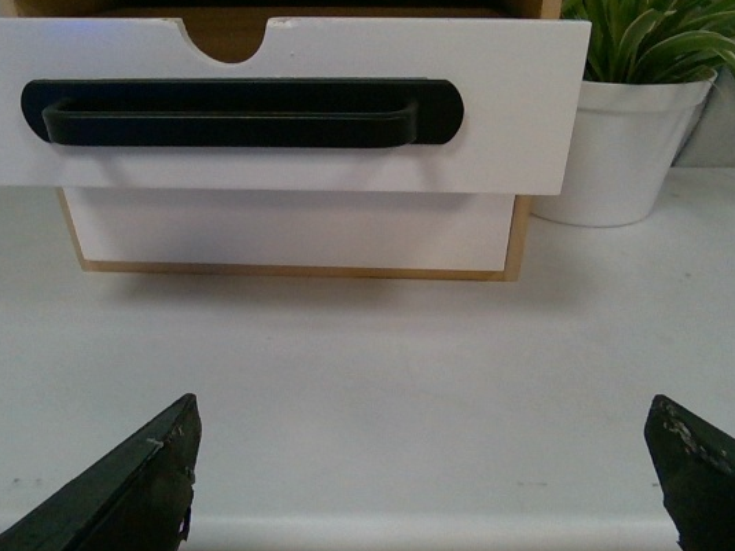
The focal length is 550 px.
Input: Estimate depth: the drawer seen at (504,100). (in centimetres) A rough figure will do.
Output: 25
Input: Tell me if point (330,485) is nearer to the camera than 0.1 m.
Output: no
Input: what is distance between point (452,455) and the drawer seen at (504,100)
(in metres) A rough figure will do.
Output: 0.17
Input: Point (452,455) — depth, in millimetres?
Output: 277
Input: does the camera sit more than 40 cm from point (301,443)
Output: no
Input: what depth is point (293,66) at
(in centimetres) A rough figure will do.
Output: 25
